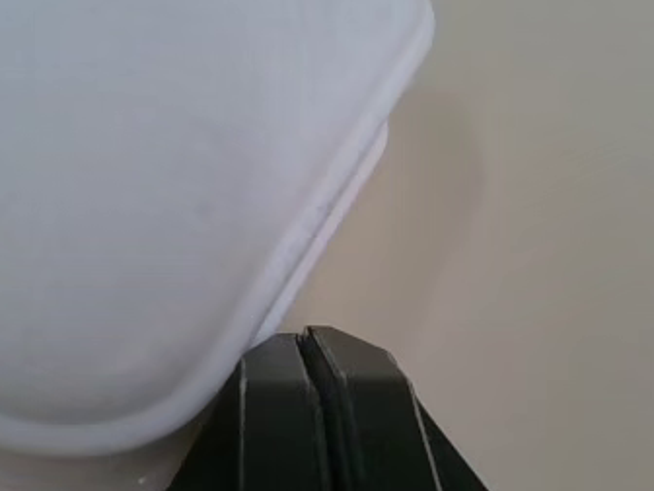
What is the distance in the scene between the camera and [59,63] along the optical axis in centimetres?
9.9

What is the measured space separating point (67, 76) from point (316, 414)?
57 mm

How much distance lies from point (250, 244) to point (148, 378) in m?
0.021

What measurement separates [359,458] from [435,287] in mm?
56

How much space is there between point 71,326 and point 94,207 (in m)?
0.016

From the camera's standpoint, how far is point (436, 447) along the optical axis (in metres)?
0.067

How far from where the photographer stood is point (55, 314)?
0.261ft

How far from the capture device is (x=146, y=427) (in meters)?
0.075

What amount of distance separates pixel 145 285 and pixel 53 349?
1.2cm

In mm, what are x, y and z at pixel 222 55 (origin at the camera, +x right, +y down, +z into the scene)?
(-14, -25, 105)

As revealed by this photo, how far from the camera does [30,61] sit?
9.8 centimetres

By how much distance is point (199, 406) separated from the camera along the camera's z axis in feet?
0.252

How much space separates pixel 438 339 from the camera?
11.0cm

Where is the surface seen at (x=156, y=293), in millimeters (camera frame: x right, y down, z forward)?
(-19, 5, 84)

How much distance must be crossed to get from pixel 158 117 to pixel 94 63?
0.012m

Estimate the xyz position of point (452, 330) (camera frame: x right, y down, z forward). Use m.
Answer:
(0.018, 0.012, 0.112)

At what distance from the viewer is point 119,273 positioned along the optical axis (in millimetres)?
84

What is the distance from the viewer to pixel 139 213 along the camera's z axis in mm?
89

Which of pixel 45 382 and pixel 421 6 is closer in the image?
pixel 45 382

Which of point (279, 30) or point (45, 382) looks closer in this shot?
point (45, 382)
